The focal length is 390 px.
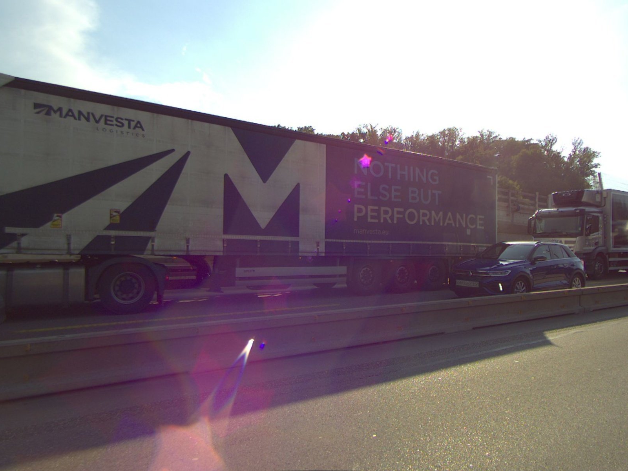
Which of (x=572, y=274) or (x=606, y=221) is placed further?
(x=606, y=221)

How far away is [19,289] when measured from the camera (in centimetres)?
480

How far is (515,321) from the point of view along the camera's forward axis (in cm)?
698

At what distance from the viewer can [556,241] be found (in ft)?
53.6

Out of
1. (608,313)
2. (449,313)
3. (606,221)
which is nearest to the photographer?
(449,313)

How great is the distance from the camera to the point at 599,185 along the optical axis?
54.1 feet

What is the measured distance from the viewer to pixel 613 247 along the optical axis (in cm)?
1697

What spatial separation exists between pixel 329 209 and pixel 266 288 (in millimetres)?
3116

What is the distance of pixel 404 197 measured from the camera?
439 inches

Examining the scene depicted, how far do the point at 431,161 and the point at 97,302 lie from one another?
31.8ft

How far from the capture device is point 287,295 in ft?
31.9

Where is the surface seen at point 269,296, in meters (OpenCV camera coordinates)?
(-1.11, 1.44, 9.55)

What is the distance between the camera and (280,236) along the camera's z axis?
9163 millimetres

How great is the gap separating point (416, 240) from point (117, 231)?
7809mm

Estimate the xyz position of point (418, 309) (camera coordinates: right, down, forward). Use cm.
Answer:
(162, 111, 598)

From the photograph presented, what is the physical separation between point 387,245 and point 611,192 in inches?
498

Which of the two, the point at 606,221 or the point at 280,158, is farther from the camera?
the point at 606,221

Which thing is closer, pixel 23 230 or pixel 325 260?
pixel 23 230

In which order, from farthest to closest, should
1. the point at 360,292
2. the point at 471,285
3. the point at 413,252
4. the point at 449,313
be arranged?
the point at 413,252 > the point at 360,292 > the point at 471,285 > the point at 449,313

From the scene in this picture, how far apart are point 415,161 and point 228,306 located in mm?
6818

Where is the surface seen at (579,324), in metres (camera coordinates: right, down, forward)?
(4.82, 1.54, 6.92)

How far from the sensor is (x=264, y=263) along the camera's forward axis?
941cm

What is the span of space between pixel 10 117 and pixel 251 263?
5.18 m
